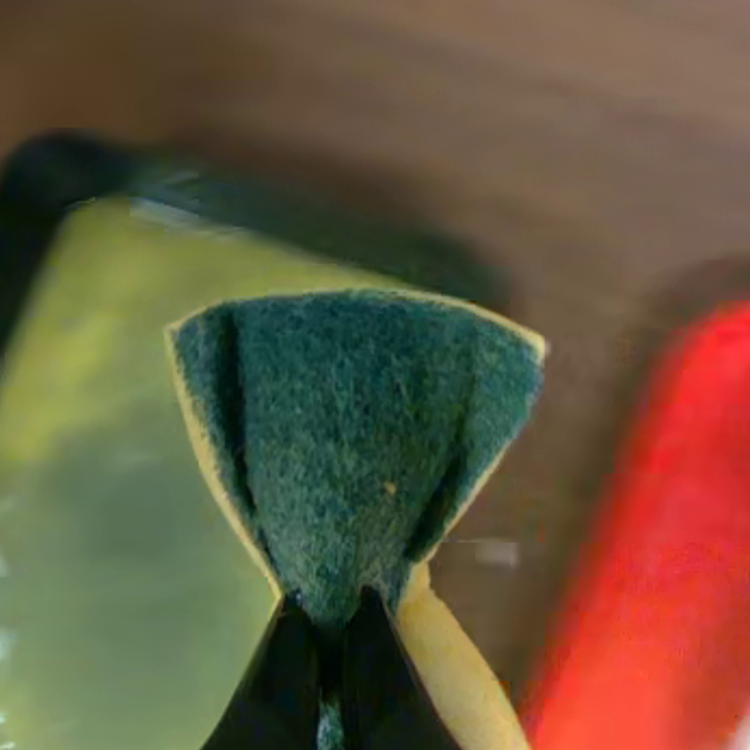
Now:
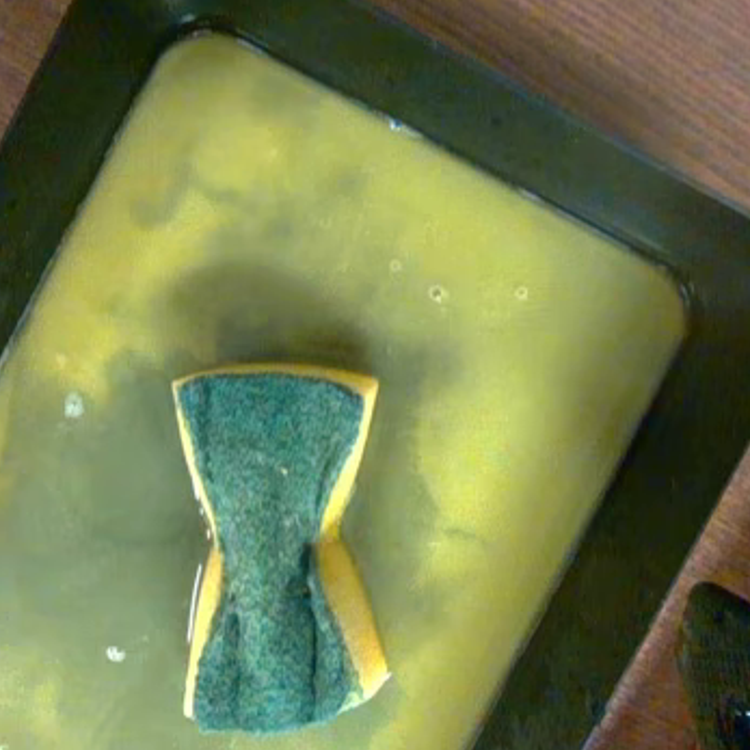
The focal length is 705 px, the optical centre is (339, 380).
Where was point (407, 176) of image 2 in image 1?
[245, 264]
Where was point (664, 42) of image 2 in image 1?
[417, 138]
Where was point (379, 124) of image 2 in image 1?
[220, 233]
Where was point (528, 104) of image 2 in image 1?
[290, 195]
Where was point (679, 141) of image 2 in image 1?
[442, 201]
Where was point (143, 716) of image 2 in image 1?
[95, 706]
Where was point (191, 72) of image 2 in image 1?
[84, 227]
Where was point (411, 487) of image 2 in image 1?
hidden
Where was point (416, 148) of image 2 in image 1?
[248, 244]
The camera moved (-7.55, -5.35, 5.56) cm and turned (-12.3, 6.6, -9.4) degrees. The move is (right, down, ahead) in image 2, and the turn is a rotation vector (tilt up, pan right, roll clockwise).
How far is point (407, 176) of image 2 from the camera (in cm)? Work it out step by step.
In image 1: (245, 264)
Lens distortion: small
Corrected for the turn = (245, 264) rotated by (12.3, -6.6, 9.4) degrees = (187, 74)
Disparity in x = 187 - 407 = -220 px
Pixels from centre = 187 - 339 = -152 px
Depth = (focal length * move right - pixels from centre * move ahead) / disparity = (705 * (-7.55) - (-152) * 5.56) / (-220) = (-5322.75 - (-845.12)) / (-220) = -4477.63 / (-220) = 20.4 cm
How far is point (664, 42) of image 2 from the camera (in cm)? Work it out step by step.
In image 1: (417, 138)
Lens distortion: small
Corrected for the turn = (417, 138) rotated by (12.3, -6.6, 9.4) degrees = (395, -32)
Disparity in x = 395 - 664 = -269 px
Pixels from centre = 395 - 339 = 56 px
Depth = (focal length * move right - pixels from centre * move ahead) / disparity = (705 * (-7.55) - 56 * 5.56) / (-269) = (-5322.75 - 311.36) / (-269) = -5634.11 / (-269) = 20.9 cm
